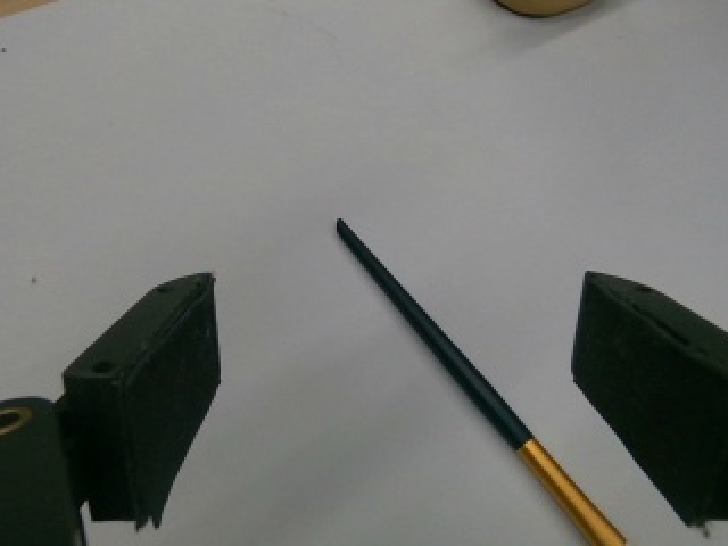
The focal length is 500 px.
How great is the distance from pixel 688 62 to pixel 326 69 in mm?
195

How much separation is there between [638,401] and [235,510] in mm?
120

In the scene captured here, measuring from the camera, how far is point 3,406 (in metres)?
0.07

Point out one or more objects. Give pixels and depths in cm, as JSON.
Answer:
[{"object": "brush", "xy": [433, 342], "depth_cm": 17.9}]

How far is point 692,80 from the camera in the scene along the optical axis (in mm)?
262

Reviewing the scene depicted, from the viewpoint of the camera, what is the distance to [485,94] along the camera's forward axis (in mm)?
257

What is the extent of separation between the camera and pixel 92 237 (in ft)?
0.68

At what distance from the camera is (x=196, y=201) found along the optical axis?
21.8 centimetres

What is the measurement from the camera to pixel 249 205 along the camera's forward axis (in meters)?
0.22

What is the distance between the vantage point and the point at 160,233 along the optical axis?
0.686ft

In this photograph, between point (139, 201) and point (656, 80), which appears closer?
point (139, 201)

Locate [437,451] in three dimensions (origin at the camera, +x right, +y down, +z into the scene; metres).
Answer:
(0.024, 0.058, 0.160)

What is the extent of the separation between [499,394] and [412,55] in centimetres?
19.6

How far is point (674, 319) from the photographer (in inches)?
3.20

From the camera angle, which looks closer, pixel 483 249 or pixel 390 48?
pixel 483 249

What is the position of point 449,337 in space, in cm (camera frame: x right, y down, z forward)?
(3.1, 2.4, 18.2)

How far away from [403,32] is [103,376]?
0.28 metres

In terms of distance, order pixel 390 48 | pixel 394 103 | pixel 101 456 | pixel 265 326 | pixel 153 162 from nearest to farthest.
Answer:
pixel 101 456
pixel 265 326
pixel 153 162
pixel 394 103
pixel 390 48
